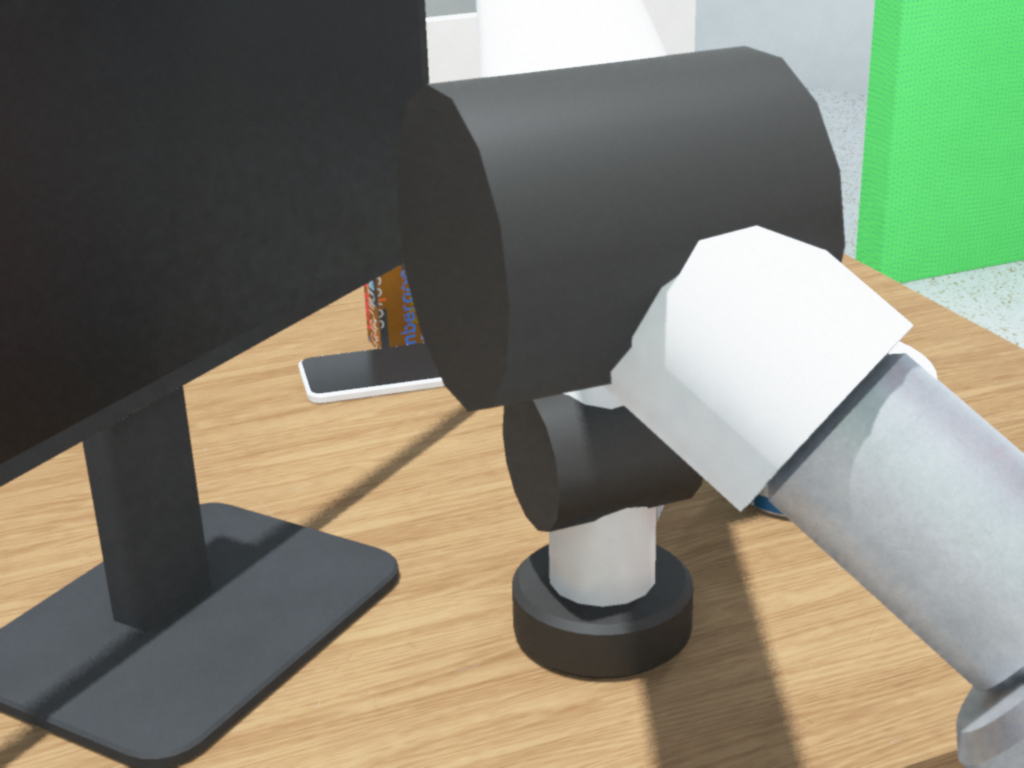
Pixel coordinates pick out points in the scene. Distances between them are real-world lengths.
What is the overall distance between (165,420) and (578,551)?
0.24 meters

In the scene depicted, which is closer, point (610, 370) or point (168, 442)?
point (610, 370)

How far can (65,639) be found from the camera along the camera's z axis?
798 mm

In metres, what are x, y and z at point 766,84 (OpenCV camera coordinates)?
(0.059, -0.070, 0.330)

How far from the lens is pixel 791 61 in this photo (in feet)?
15.60

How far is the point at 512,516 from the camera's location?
927mm

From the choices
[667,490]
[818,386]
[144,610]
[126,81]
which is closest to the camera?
[818,386]

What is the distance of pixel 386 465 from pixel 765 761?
1.268 feet

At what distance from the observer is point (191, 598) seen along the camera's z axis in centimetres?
83.1

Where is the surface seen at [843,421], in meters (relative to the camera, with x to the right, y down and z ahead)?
(0.072, 0.008, 0.310)

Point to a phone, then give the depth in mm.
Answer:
(369, 373), 1121 mm

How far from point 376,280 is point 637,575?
458 mm

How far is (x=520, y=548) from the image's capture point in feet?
2.92

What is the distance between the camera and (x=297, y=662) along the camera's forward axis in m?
0.78

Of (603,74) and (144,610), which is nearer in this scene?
(603,74)

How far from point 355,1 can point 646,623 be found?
1.316ft

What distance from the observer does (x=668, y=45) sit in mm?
1575

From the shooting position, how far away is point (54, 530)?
36.55 inches
